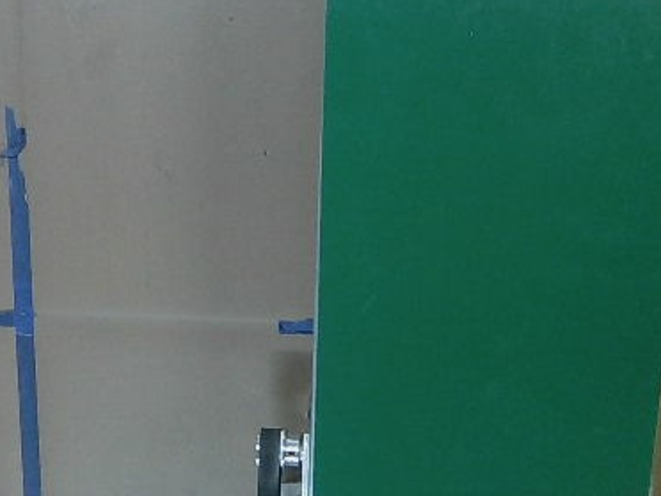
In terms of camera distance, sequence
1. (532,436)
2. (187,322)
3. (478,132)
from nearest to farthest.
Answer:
(478,132) < (532,436) < (187,322)

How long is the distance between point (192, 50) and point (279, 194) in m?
0.08

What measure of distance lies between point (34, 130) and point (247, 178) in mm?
112

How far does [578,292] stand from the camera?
0.35m

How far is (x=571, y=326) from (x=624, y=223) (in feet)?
0.16

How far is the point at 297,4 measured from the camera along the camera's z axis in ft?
1.30

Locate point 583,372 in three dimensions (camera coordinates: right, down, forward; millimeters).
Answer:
(108, 53, 359)

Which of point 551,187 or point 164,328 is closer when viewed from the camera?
point 551,187

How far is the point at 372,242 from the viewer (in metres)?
0.35

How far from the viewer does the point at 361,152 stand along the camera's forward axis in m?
0.34

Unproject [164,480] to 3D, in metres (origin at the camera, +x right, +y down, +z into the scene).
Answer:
(-0.092, 0.129, 0.452)

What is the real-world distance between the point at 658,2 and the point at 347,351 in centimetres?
18.7

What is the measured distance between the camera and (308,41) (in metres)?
0.40

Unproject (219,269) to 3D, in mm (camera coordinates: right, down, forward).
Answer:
(-58, 11, 425)

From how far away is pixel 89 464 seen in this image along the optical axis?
451 millimetres

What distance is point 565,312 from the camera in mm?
353

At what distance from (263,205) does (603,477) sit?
7.94 inches

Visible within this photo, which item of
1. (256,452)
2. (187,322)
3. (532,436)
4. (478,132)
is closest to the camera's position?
(478,132)

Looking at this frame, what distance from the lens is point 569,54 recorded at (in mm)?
331

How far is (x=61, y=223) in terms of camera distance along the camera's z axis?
0.42 metres

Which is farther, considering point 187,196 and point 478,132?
point 187,196

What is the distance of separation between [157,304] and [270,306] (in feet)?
0.20

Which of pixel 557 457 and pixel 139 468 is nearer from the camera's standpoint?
pixel 557 457
